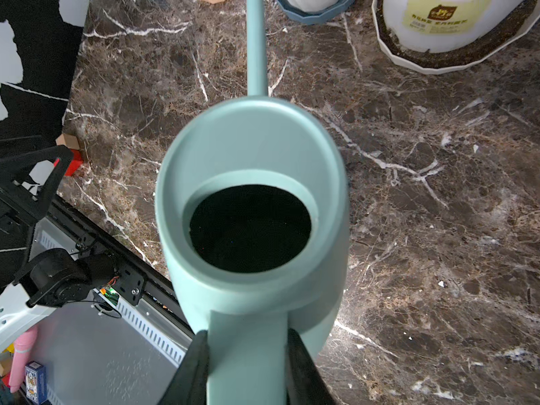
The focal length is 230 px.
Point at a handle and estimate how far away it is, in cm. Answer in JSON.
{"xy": [247, 339], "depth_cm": 7.4}
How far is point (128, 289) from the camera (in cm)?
47.9
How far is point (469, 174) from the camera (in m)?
0.271
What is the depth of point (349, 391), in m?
0.333
